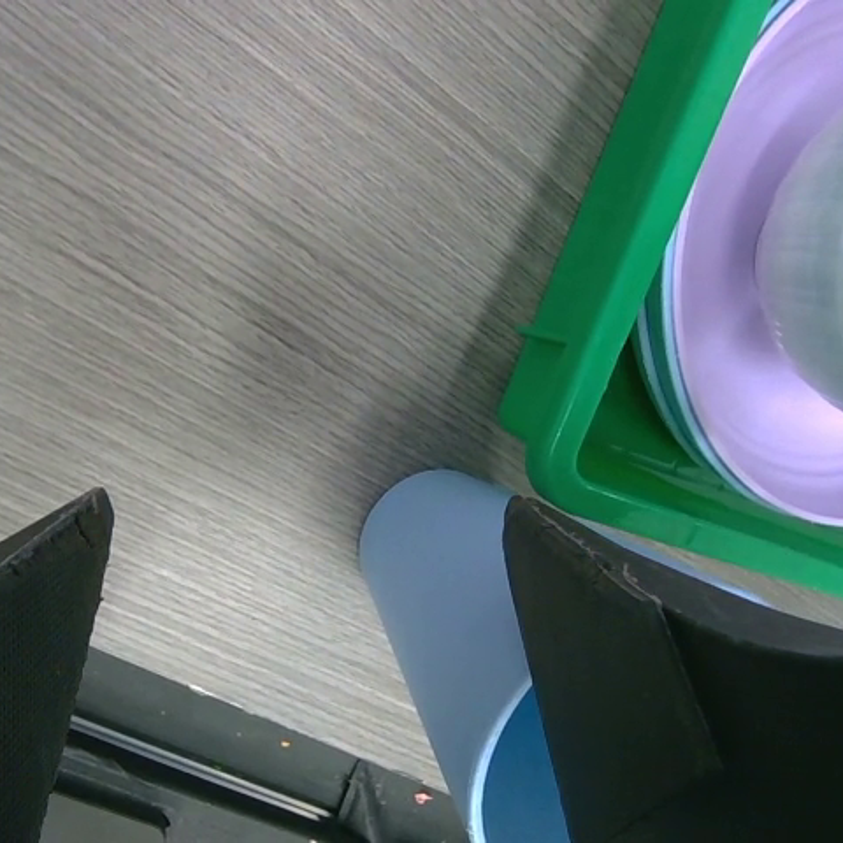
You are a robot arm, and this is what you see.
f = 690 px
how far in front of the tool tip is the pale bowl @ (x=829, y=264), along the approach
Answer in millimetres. Only counting the approach direction, the pale bowl @ (x=829, y=264) is forward of the fingertip plane by 73 mm.
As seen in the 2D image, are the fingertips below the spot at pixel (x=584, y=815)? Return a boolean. False.
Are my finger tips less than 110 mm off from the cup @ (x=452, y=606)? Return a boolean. true
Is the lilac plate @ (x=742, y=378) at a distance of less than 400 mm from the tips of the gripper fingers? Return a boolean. true
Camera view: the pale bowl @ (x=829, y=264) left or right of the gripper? Horizontally, the pale bowl @ (x=829, y=264) is offset from the gripper to the right.
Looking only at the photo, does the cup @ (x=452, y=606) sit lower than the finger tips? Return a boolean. True.
